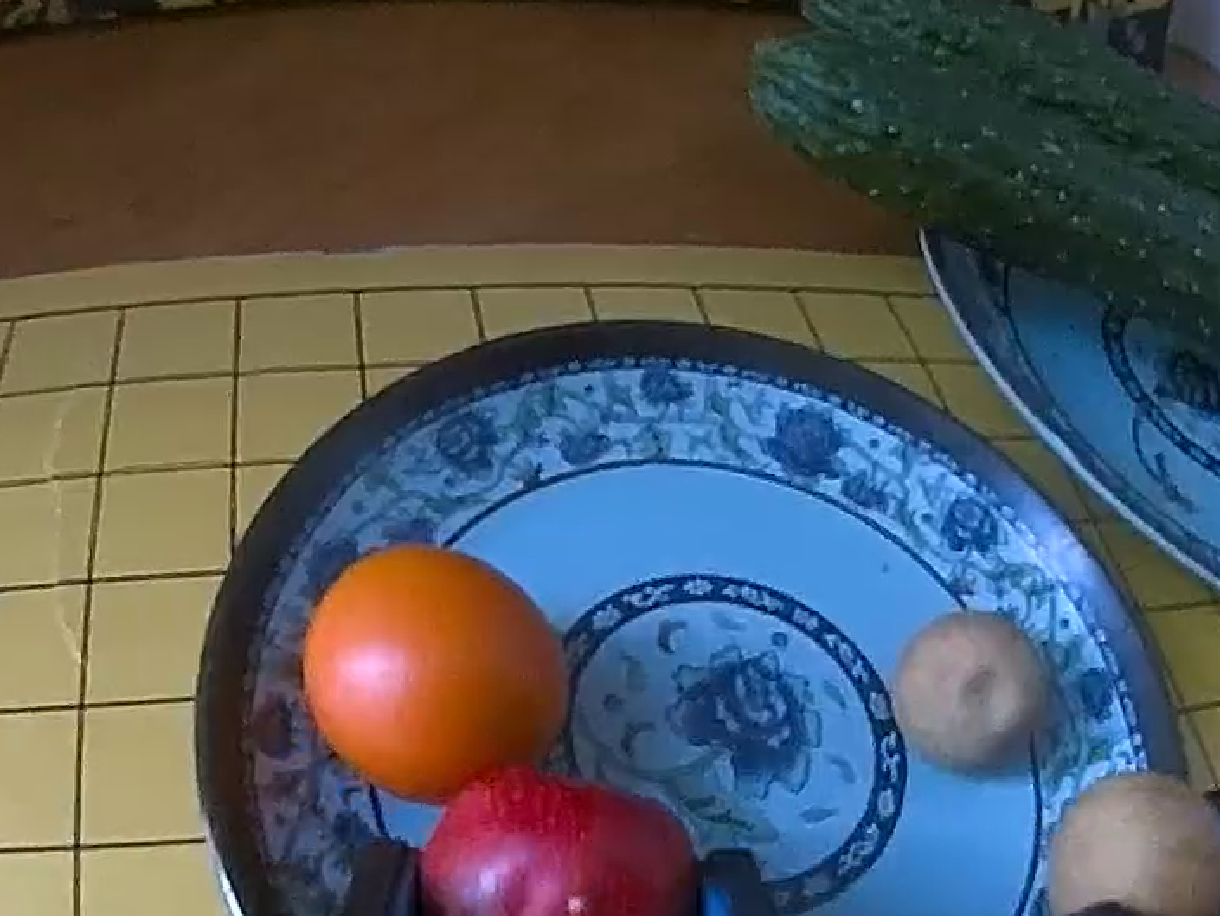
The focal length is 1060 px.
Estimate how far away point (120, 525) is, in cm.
16.5
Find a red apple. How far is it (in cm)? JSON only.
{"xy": [558, 885], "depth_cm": 10.5}
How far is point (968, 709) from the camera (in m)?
0.14
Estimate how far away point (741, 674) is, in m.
0.16
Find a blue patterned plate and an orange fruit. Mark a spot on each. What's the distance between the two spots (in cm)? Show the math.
Blue patterned plate: at (731, 518), depth ≈ 17.6 cm
Orange fruit: at (433, 674), depth ≈ 12.3 cm
Gap across the image ≈ 5.0 cm
Depth gap = 17.6 − 12.3 = 5.3 cm
Straight-line distance = √(gap across the image² + depth gap²) = √(5.0² + 5.3²) = 7.3 cm
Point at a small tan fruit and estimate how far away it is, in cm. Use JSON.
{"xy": [971, 690], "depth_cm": 14.0}
